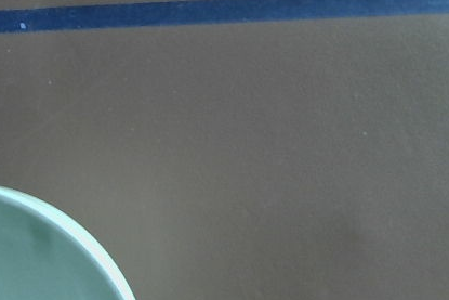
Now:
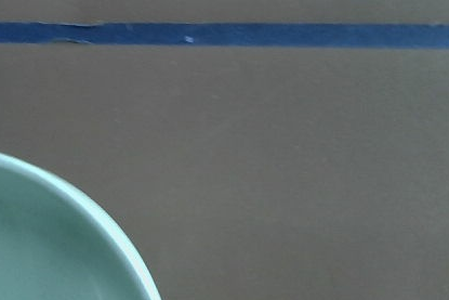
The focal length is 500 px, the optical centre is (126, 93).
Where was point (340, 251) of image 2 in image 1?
[180, 233]
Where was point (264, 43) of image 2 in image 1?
[97, 26]
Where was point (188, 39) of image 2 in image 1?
[23, 25]
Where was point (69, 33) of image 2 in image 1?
out of view
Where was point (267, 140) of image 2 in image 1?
[104, 124]
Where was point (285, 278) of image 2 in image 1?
[127, 265]
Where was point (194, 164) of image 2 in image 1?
[33, 153]
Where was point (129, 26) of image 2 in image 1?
out of view
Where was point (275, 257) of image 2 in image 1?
[117, 243]
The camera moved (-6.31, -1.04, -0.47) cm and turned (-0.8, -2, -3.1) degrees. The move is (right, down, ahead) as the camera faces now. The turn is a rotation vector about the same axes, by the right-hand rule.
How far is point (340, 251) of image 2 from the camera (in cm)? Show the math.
Same point in image 1: (180, 233)
Lens distortion: small
Corrected for the turn = (180, 233) rotated by (0.8, 2, 3.1) degrees = (190, 229)
Parallax in x = 190 - 340 = -150 px
Pixels from centre = 190 - 126 = 64 px
Depth = (focal length · move right - pixels from centre · move ahead) / parallax = (500 · (-6.31) - 64 · (-0.47)) / (-150) = (-3155 - (-30.08)) / (-150) = -3124.92 / (-150) = 20.8 cm
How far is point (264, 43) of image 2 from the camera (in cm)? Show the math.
Same point in image 1: (97, 26)
Lens distortion: small
Corrected for the turn = (97, 26) rotated by (0.8, 2, 3.1) degrees = (118, 18)
Parallax in x = 118 - 264 = -146 px
Pixels from centre = 118 - 126 = -8 px
Depth = (focal length · move right - pixels from centre · move ahead) / parallax = (500 · (-6.31) - (-8) · (-0.47)) / (-146) = (-3155 - 3.76) / (-146) = -3158.76 / (-146) = 21.6 cm
